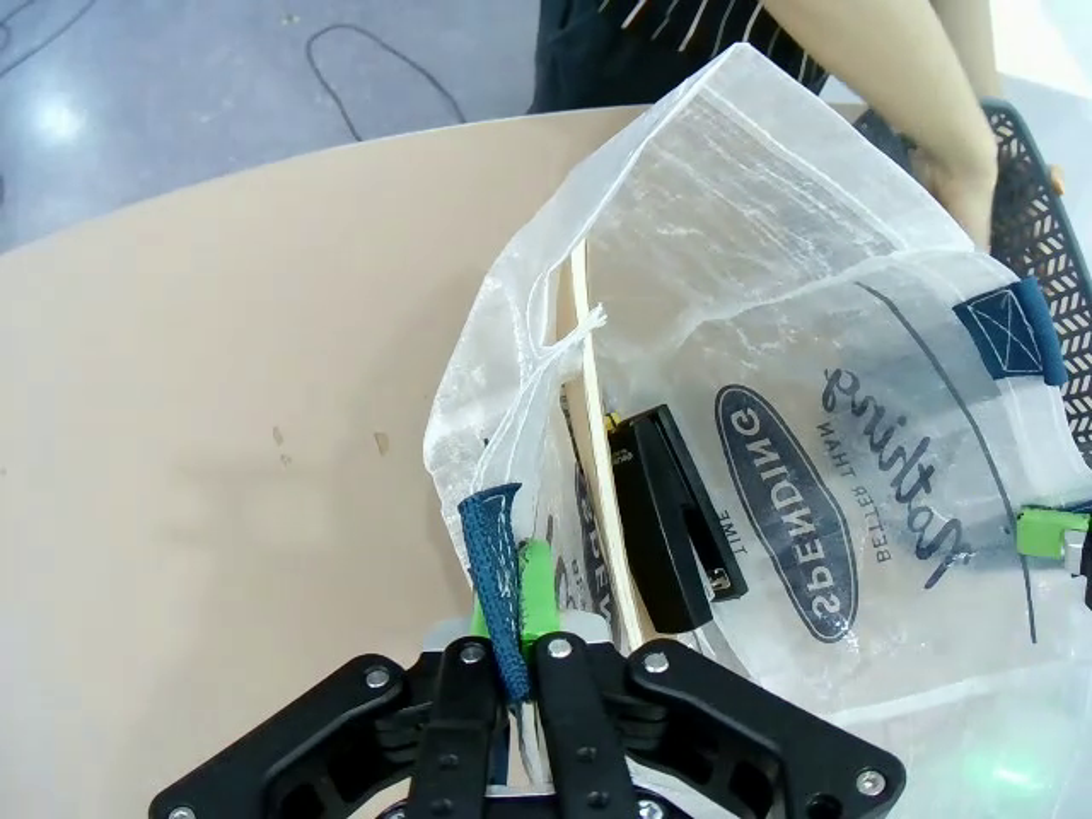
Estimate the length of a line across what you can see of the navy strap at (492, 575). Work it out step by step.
True size ≈ 3.5 cm
Edges: (488, 490), (497, 662)
Size in pixels = √((497 - 488)² + (662 - 490)²) = 172 px
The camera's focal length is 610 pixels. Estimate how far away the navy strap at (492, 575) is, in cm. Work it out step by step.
Distance = focal length · true size / size in pixels = 610 · 3.5 / 172 = 12.4 cm
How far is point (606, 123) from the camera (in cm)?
39.6
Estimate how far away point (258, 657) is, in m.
0.300
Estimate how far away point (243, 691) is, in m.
0.295
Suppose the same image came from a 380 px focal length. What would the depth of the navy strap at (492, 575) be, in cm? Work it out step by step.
Distance = focal length · true size / size in pixels = 380 · 3.5 / 172 = 7.7 cm
